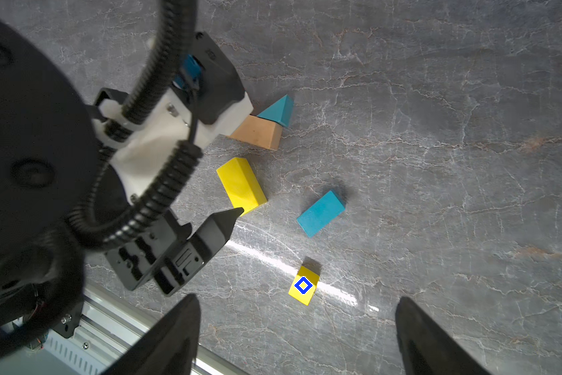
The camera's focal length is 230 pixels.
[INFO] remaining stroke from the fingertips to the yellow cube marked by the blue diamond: 4.6 inches
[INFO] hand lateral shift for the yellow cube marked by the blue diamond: 0.4 inches to the right
